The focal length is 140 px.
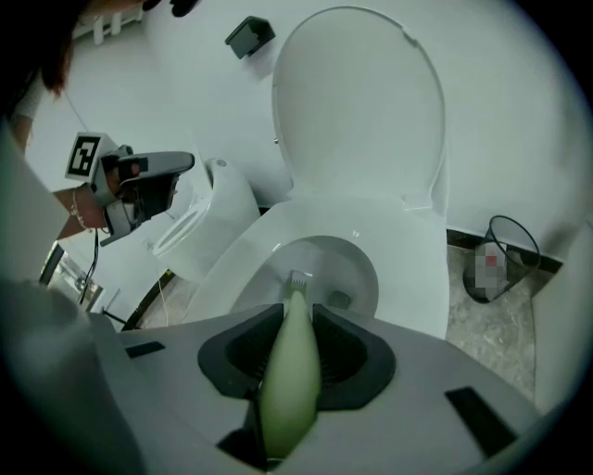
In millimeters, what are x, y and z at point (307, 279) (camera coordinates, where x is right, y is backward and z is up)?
(25, -358, -111)

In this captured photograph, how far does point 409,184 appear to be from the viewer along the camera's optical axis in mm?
212

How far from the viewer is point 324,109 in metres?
0.223

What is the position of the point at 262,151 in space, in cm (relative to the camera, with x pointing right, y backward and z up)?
(-20.6, -74.5, 50.6)

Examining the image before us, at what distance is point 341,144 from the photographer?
251 mm

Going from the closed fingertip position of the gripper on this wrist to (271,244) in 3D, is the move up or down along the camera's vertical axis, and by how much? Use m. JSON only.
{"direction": "up", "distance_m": 0.038}

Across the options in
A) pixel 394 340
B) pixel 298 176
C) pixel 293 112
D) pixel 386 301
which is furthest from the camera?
pixel 298 176

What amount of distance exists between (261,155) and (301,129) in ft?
1.963

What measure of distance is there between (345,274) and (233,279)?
284mm

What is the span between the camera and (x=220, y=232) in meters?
0.626

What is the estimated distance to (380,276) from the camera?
0.174m

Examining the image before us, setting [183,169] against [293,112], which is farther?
[293,112]

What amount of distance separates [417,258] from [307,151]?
0.307 m

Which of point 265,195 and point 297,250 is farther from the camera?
point 265,195

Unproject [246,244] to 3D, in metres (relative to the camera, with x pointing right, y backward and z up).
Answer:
(-0.102, -0.275, -0.015)

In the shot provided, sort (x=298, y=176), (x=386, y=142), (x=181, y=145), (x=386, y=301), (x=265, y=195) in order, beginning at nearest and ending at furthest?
(x=386, y=301) → (x=386, y=142) → (x=298, y=176) → (x=181, y=145) → (x=265, y=195)

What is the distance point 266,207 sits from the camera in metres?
1.134

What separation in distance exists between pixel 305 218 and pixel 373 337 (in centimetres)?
25.2

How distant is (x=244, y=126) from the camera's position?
0.670 metres

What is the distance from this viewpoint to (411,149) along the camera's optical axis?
0.584ft

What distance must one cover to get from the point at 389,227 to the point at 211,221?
2.181ft

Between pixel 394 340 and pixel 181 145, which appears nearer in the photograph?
pixel 394 340

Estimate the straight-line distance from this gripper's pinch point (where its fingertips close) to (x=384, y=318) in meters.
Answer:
0.121

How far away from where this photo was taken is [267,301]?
1.002ft

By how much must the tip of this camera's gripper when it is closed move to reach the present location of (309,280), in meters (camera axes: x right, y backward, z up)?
(0.040, -0.260, -0.064)

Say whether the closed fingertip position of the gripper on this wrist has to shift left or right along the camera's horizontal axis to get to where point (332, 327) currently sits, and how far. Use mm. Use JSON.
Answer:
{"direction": "right", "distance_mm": 29}

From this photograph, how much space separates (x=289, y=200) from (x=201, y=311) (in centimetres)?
28.2
